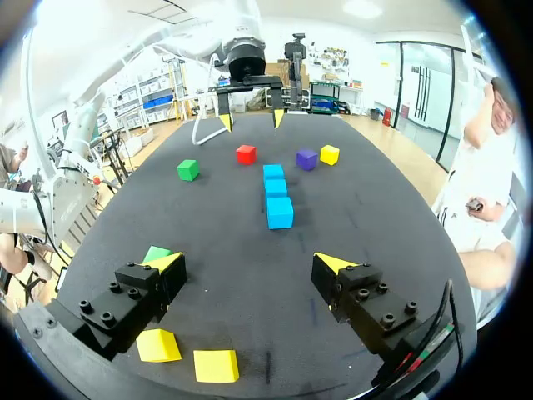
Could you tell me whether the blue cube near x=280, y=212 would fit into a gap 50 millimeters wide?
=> yes
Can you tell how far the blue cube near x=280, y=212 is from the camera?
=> roughly 211 millimeters
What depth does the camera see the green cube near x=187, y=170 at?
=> roughly 313 millimeters
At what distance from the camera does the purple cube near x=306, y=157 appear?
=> roughly 318 millimeters
